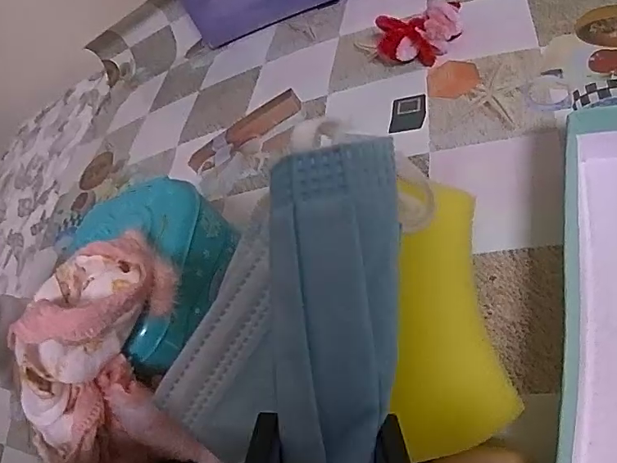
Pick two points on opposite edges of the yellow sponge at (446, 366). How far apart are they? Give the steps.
Real size ≈ 7.1 cm
Endpoints: (415, 232), (466, 449)
Size in pixels = √((466 − 415)² + (449 − 232)²) = 223 px
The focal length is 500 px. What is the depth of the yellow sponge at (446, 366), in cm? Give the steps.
Depth = focal length × real size ÷ size in pixels = 500 × 7.1 ÷ 223 = 15.9 cm
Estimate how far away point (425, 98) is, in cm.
25.9
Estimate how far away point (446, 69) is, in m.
0.26
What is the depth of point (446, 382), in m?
0.15
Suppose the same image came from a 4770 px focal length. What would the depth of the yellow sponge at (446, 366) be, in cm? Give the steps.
Depth = focal length × real size ÷ size in pixels = 4770 × 7.1 ÷ 223 = 151.9 cm
